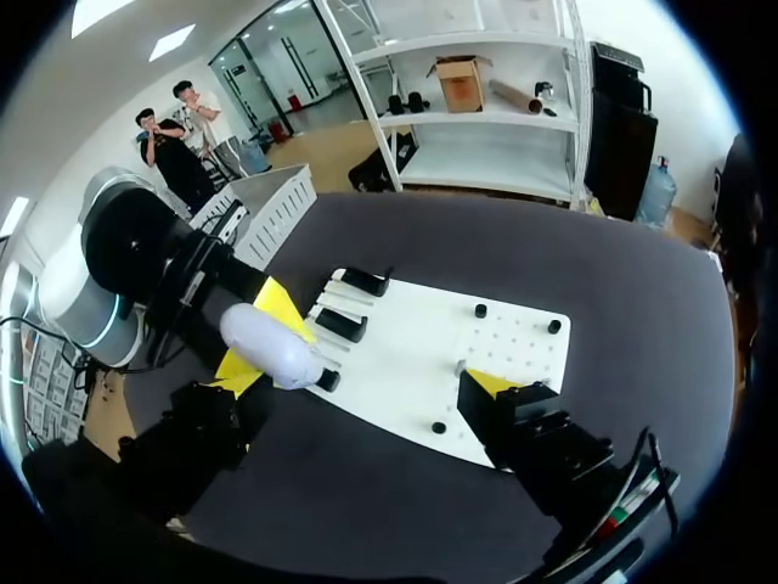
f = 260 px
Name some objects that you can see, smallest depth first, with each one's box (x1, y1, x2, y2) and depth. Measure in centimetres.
- white pegboard: [306, 270, 571, 466]; 23.7 cm
- black plastic clip: [316, 369, 340, 393]; 23.8 cm
- black plastic clip: [315, 308, 368, 343]; 27.2 cm
- black plastic clip: [340, 268, 393, 297]; 29.2 cm
- white plastic basket: [190, 165, 316, 270]; 40.8 cm
- cardboard box: [427, 55, 492, 113]; 83.2 cm
- brown cardboard tube: [489, 79, 542, 114]; 88.4 cm
- white metal shelf: [379, 96, 579, 133]; 90.9 cm
- white metal shelf: [400, 142, 571, 202]; 121.8 cm
- black backpack: [348, 134, 417, 192]; 163.6 cm
- red trash bin: [267, 122, 288, 144]; 332.5 cm

